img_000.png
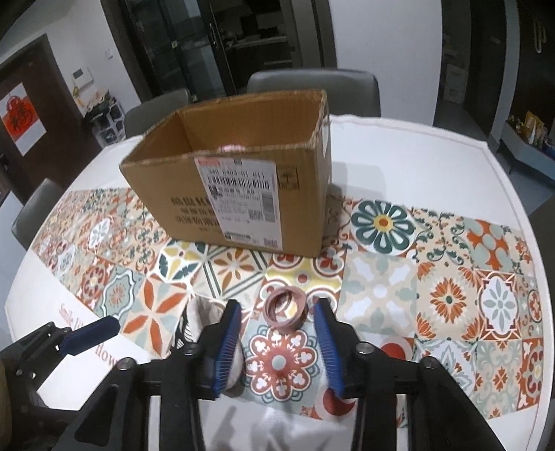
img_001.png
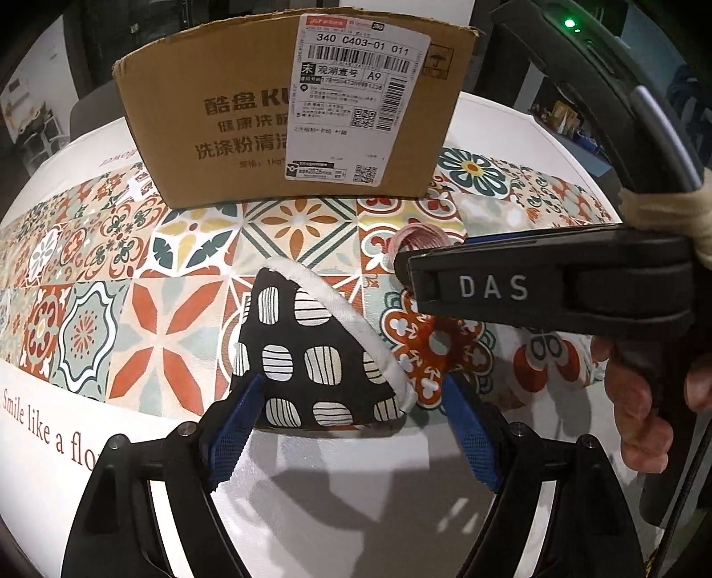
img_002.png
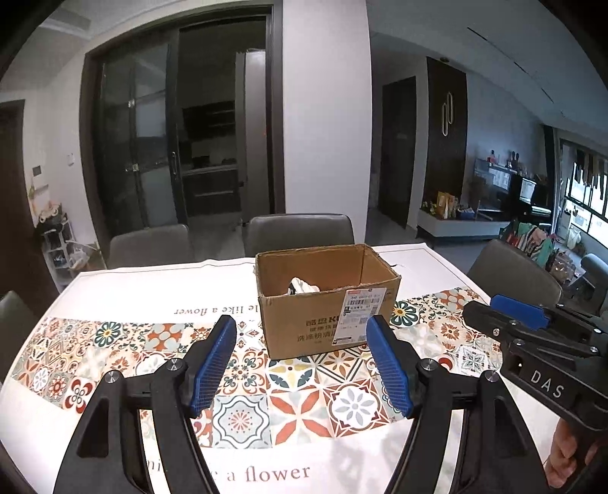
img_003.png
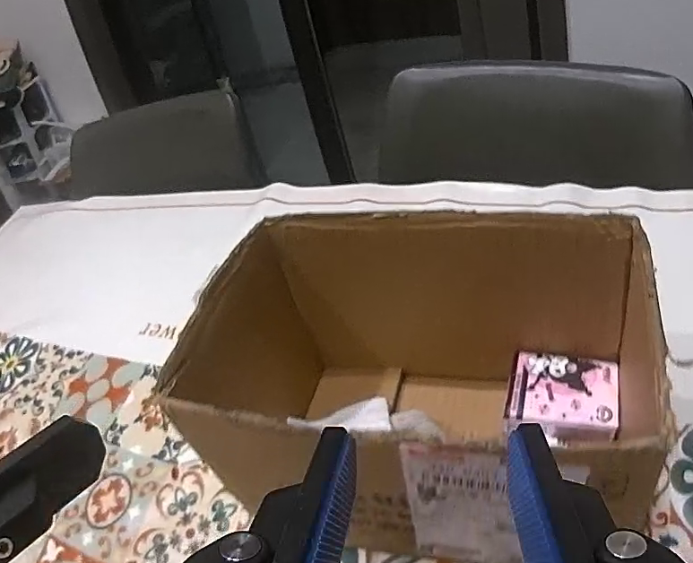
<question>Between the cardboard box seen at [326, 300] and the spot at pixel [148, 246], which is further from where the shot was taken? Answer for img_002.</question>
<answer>The spot at pixel [148, 246]</answer>
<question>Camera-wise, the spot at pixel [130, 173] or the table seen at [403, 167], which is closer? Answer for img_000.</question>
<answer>The spot at pixel [130, 173]</answer>
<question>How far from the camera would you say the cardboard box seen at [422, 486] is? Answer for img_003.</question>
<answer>8.8 inches</answer>
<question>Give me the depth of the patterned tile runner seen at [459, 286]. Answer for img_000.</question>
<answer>8.1 inches</answer>
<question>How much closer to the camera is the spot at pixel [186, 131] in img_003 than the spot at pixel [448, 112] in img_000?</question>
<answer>48.0 inches</answer>
